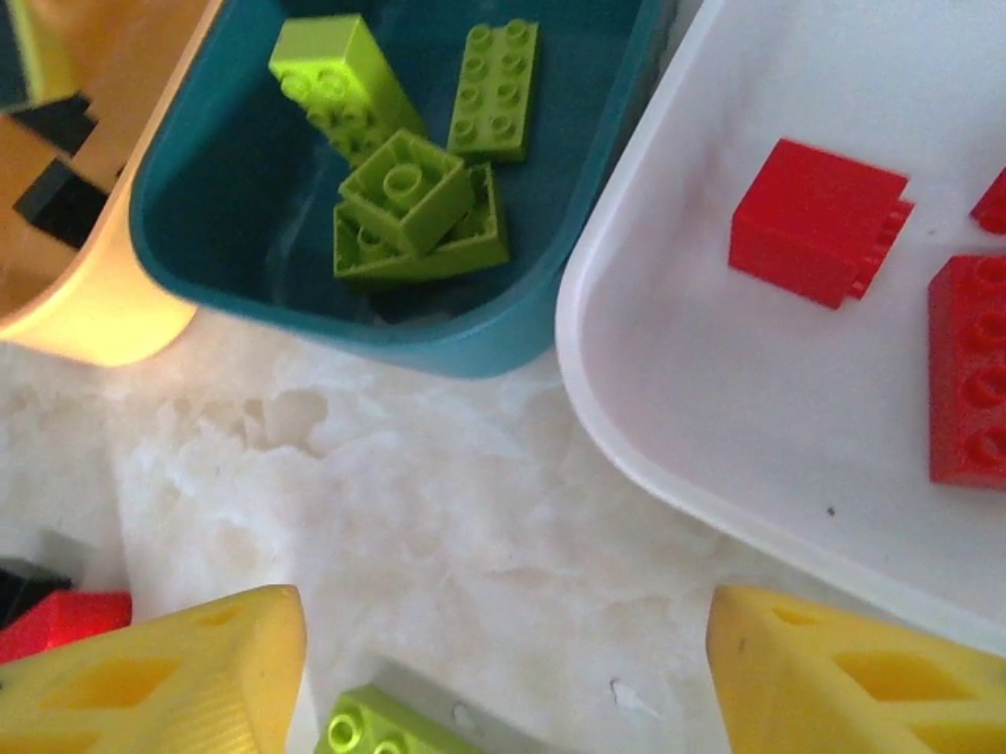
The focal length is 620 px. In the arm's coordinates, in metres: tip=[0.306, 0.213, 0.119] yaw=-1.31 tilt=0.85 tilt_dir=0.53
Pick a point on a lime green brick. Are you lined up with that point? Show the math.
Lime green brick: at (491, 118)
Spot straight below the gripper: (607, 615)
Gap right in the image ~ -0.031 m
Gap up in the image ~ 0.185 m
Image right, in the arm's axes = (cos(yaw), sin(yaw)) = (cos(-1.31), sin(-1.31)) = (0.258, -0.966)
Image up, in the arm's axes = (-sin(yaw), cos(yaw)) = (0.966, 0.258)
Move = gap right * image right + gap up * image up = -0.031 * (0.258, -0.966) + 0.185 * (0.966, 0.258) = (0.171, 0.078) m
Goal = tip + move = (0.306, 0.213) + (0.171, 0.078) = (0.477, 0.291) m
Distance to move = sqrt(0.171**2 + 0.078**2) = 0.188 m
Lined up (within 0.02 m)? 0.188 >= 0.02, so no
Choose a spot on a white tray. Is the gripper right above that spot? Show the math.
White tray: at (766, 409)
Spot straight below the gripper: (607, 615)
Gap right in the image ~ 0.055 m
Gap up in the image ~ 0.061 m
Image right, in the arm's axes = (cos(yaw), sin(yaw)) = (cos(-1.31), sin(-1.31)) = (0.258, -0.966)
Image up, in the arm's axes = (-sin(yaw), cos(yaw)) = (0.966, 0.258)
Move = gap right * image right + gap up * image up = 0.055 * (0.258, -0.966) + 0.061 * (0.966, 0.258) = (0.073, -0.037) m
Goal = tip + move = (0.306, 0.213) + (0.073, -0.037) = (0.379, 0.176) m
Distance to move = sqrt(0.073**2 + (-0.037)**2) = 0.082 m
Lined up (within 0.02 m)? 0.082 >= 0.02, so no
